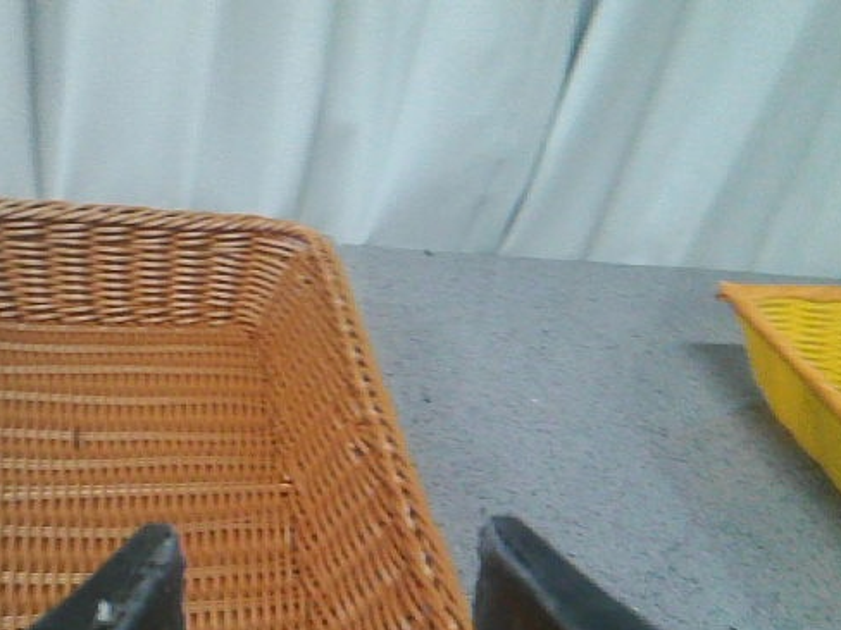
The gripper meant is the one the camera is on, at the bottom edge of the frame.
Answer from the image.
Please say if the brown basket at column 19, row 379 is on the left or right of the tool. Left
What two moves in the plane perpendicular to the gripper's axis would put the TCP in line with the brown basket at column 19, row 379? 14.6 centimeters left, 7.4 centimeters down
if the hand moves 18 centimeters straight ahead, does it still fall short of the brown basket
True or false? True
